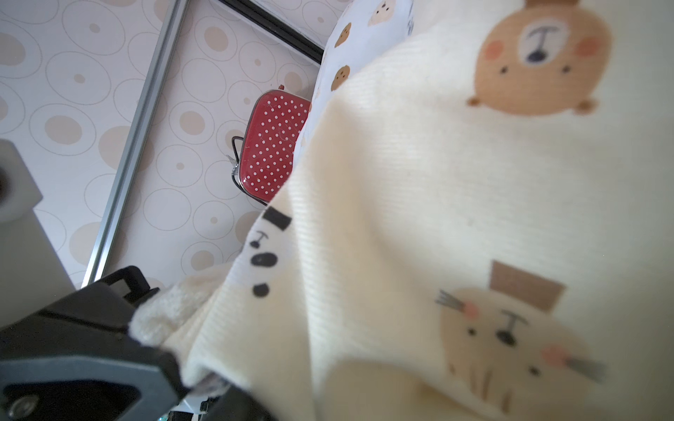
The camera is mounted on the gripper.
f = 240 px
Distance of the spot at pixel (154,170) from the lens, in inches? 23.1
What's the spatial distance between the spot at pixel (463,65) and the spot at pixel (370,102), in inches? 1.2
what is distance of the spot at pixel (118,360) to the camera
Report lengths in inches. 3.1
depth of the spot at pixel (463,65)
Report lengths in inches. 2.9
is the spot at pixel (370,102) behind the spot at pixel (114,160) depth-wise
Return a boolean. false
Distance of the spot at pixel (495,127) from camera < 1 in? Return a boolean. false
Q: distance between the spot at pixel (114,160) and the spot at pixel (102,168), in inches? 1.1
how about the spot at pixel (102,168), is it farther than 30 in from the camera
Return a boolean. false
